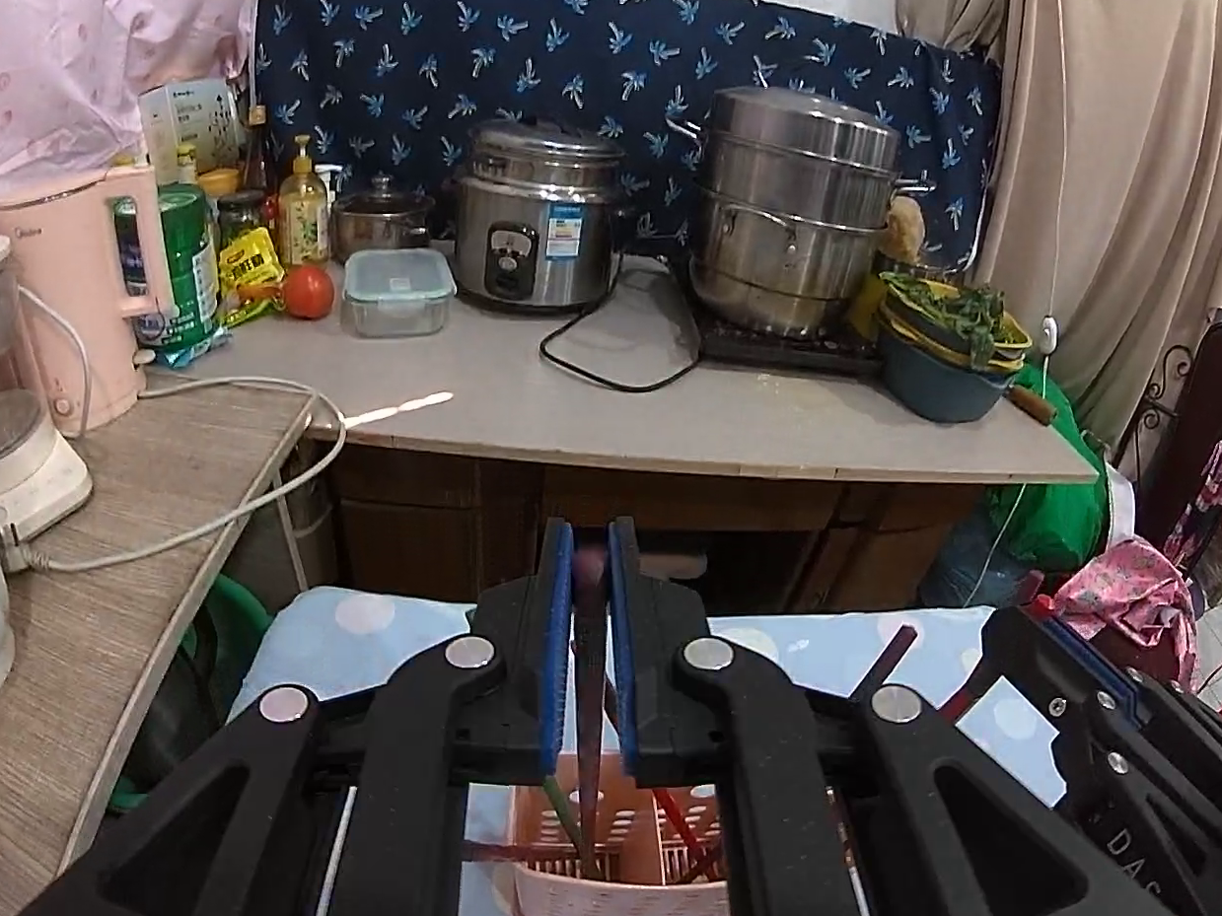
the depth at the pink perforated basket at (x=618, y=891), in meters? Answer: 0.169
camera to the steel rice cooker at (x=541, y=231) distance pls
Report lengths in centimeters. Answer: 80.1
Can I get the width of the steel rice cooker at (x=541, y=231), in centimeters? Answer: 22.8
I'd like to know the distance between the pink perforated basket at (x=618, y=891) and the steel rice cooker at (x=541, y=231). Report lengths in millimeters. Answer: 747
